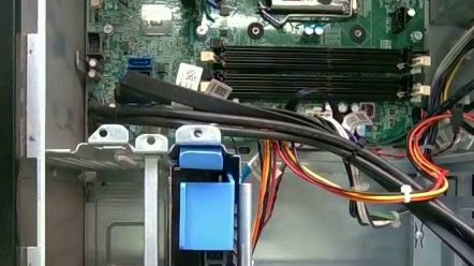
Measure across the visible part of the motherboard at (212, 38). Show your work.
Physical size ≈ 24.3 cm
Endpoints: (88, 38), (424, 38)
Size in pixels = 424 - 88 = 336 px
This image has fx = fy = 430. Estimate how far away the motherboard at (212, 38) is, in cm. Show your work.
Depth = focal length * physical size / size in pixels = 430 * 24.3 / 336 = 31.1 cm
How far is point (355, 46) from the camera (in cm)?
30.7
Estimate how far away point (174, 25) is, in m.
0.302
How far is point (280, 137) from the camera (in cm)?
24.1
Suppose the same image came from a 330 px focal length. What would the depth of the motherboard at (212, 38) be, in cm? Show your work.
Depth = focal length * physical size / size in pixels = 330 * 24.3 / 336 = 23.9 cm
